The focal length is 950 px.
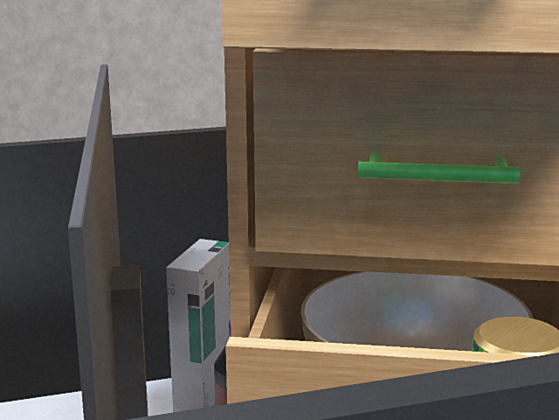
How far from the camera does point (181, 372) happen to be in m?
1.141

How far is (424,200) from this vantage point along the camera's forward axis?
676mm

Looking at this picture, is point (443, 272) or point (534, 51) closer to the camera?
point (534, 51)

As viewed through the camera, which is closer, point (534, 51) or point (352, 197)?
point (534, 51)

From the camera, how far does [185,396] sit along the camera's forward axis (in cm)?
115.0

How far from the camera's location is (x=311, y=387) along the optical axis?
606 mm

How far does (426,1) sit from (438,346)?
42.6 centimetres

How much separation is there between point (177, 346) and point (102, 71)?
1.110 feet

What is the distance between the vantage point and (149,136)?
1.355m

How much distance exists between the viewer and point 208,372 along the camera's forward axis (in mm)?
1150

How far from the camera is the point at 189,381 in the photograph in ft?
3.743

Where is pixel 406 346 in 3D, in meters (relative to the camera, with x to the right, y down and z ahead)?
(0.118, 0.126, 0.882)

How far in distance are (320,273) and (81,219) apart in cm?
39.7

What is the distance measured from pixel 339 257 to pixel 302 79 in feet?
0.458

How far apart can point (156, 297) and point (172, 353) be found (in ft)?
1.007

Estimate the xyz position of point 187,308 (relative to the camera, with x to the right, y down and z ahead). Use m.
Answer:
(-0.108, 0.115, 1.110)

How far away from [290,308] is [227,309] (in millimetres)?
353

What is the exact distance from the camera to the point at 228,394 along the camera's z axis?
2.022 feet

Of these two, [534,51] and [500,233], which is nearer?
[534,51]

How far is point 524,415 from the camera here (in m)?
0.358

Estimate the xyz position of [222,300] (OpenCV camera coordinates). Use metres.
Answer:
(-0.071, 0.111, 1.171)
